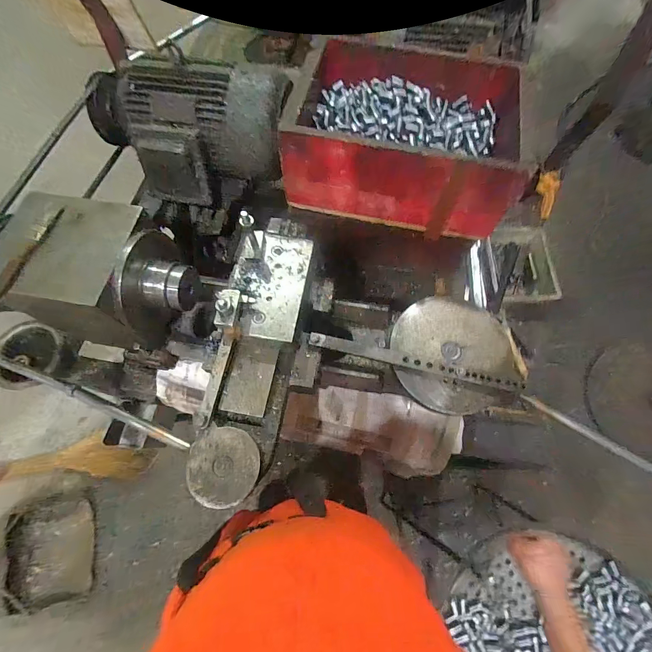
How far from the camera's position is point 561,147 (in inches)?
27.20

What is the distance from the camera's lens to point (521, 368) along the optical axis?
0.658 metres

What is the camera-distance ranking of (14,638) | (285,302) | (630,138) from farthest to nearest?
(14,638)
(630,138)
(285,302)

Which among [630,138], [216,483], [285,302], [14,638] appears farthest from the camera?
[14,638]

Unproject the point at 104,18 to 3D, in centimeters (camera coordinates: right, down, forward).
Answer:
(-46.1, -64.0, 71.8)

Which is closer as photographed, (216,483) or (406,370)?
(216,483)

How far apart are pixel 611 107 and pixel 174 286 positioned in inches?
30.25

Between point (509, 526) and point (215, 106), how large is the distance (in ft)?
4.549

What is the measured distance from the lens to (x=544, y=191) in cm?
75.0

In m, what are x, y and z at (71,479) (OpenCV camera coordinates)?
(-0.957, 0.577, 1.295)

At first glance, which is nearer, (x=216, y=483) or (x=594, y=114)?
(x=216, y=483)

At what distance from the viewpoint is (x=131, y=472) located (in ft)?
4.375

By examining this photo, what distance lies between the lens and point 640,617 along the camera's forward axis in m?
0.602

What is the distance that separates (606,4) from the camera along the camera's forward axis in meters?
0.556

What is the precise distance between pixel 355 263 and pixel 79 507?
4.461 ft

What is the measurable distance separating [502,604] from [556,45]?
1035 mm

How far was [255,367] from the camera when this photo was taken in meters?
0.524

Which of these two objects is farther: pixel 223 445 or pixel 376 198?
pixel 376 198

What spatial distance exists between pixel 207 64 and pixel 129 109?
0.160 metres

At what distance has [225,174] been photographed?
0.655 metres

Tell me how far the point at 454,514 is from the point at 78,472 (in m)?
1.389

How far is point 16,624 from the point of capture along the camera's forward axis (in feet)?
3.622

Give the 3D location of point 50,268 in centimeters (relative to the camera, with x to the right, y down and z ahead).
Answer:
(-35.1, -7.3, 43.9)
